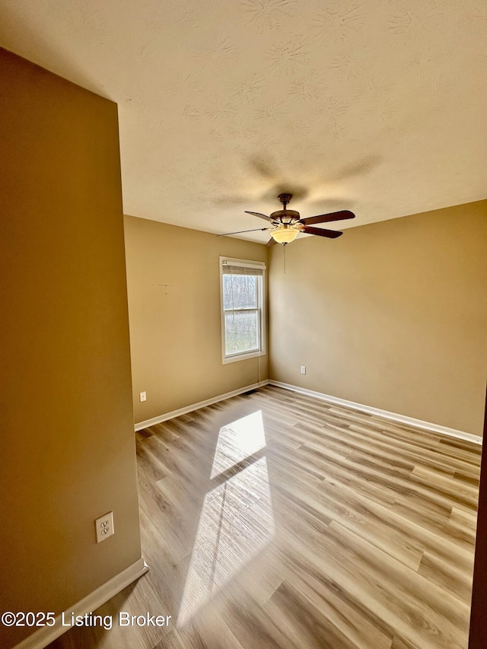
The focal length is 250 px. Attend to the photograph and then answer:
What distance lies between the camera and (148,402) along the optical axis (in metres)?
3.13

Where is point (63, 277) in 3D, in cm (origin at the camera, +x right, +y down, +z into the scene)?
(-80, -21, 113)

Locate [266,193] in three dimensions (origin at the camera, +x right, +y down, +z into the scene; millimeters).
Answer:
(215, -1210, 2352)

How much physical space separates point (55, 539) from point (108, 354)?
0.84 metres

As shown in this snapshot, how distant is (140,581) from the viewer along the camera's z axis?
4.50 feet

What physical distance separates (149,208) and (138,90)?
1.56 meters

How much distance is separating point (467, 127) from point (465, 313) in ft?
6.24

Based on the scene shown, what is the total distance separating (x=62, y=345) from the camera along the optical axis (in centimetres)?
113

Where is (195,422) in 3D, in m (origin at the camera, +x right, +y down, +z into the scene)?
(-0.61, 1.23, 3.19)

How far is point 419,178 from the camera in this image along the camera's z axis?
206 centimetres

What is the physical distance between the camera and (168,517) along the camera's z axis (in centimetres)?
178

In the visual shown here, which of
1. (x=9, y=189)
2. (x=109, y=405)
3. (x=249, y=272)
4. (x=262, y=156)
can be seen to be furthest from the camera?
(x=249, y=272)

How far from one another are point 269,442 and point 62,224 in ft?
8.37

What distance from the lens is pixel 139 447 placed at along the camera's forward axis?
264cm

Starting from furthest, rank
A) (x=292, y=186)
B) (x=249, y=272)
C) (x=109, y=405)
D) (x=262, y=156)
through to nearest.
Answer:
(x=249, y=272), (x=292, y=186), (x=262, y=156), (x=109, y=405)

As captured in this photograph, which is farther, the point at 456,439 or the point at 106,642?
the point at 456,439

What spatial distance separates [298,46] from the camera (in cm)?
100

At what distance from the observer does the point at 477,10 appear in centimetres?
87

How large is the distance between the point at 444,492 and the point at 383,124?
8.61 ft

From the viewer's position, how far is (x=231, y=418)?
3260 millimetres

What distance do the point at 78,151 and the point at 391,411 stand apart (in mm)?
3830

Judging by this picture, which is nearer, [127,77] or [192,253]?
[127,77]
